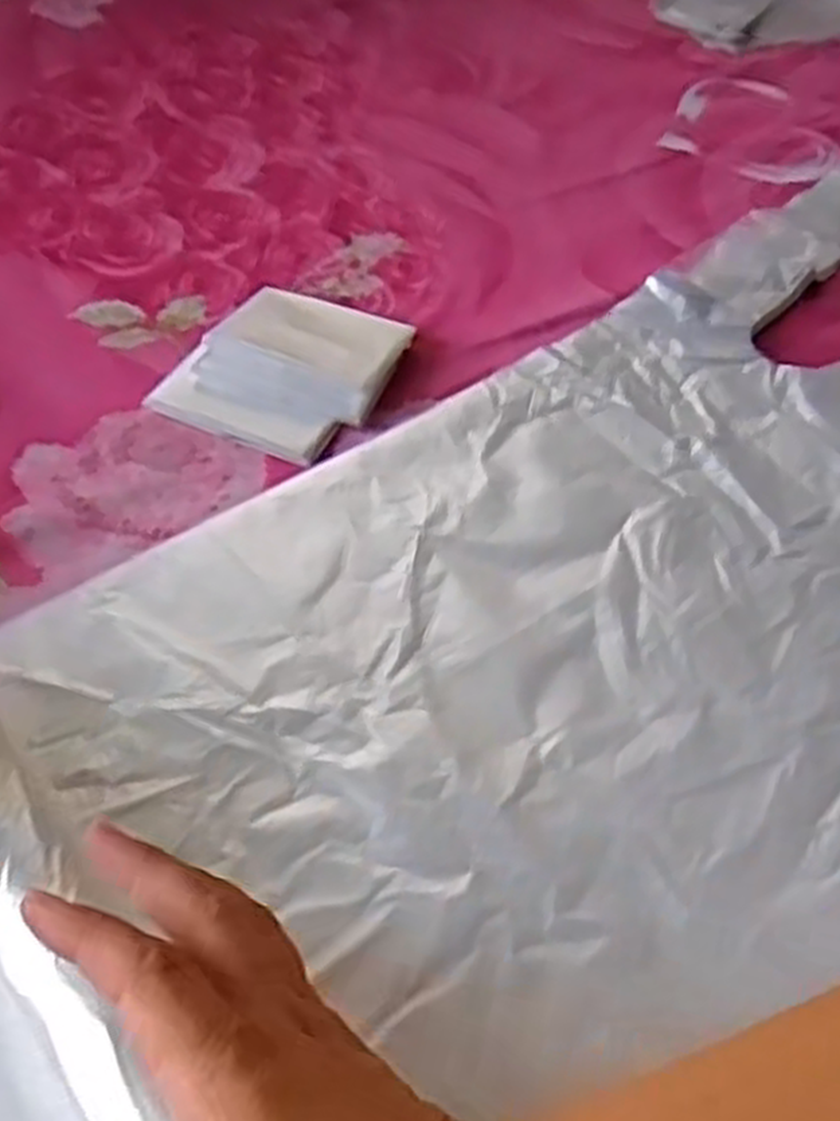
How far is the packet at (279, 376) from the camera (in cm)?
50.5
